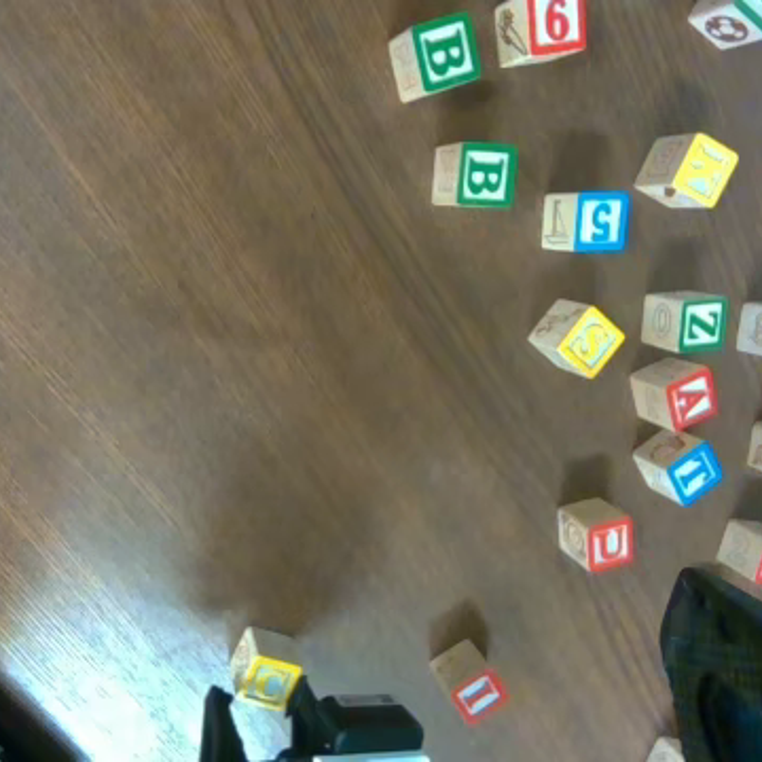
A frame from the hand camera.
[request] Using depth, how far is the block at (574,337) from the cube at (688,168)?
[reply] about 10.6 centimeters
[request] Estimate the block at (574,337)'s real width, not how big it looks in the image.
[reply] about 4.1 centimeters
[request] Depth estimate for the cube at (688,168), please.
[reply] about 36.0 centimeters
[request] Hey, how wide's the cube at (688,168)?
[reply] about 4.2 centimeters
